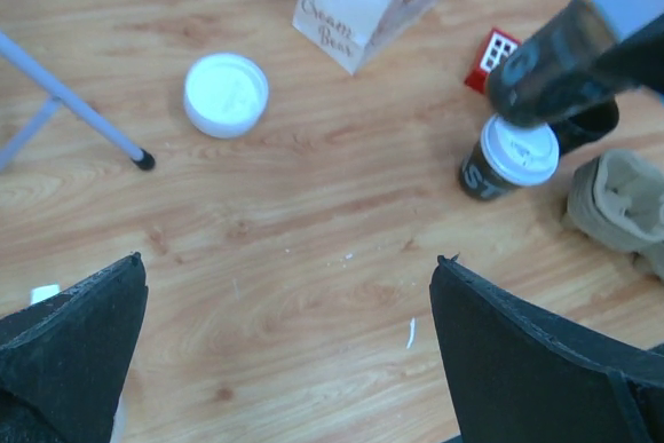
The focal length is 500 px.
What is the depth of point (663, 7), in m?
0.779
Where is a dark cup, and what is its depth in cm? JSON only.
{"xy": [582, 129], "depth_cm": 55.4}
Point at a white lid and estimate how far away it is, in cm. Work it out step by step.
Location: (224, 92)
Endpoints: (226, 53), (226, 137)
Apparent size = 137 − 53 = 84 px
Real size ≈ 9.7 cm
Distance from the camera = focal length × real size ÷ apparent size = 500 × 9.7 ÷ 84 = 57.7 cm
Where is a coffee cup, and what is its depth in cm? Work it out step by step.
Location: (511, 160)
Endpoints: (470, 154), (554, 170)
Apparent size = √((554 − 470)² + (170 − 154)²) = 86 px
Real size ≈ 9.0 cm
Distance from the camera = focal length × real size ÷ apparent size = 500 × 9.0 ÷ 86 = 52.3 cm
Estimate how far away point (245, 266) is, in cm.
53.1
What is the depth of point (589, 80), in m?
0.351
